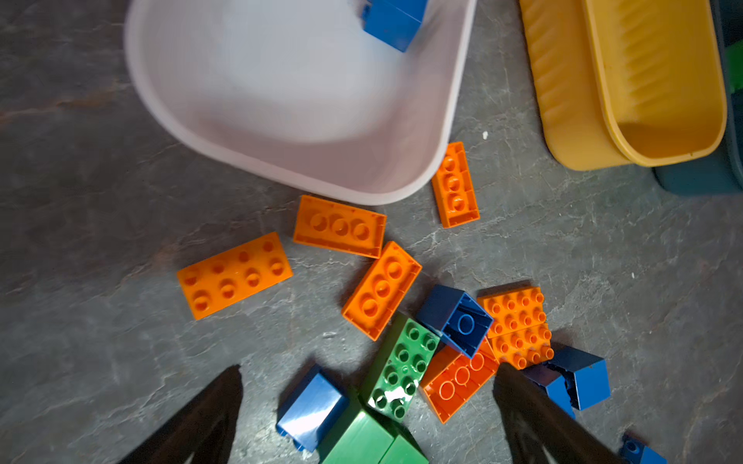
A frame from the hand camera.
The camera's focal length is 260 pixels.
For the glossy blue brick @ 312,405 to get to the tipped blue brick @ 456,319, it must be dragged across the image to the right.
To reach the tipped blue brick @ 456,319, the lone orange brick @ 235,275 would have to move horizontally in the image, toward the right.
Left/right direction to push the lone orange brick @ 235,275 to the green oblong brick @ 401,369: right.
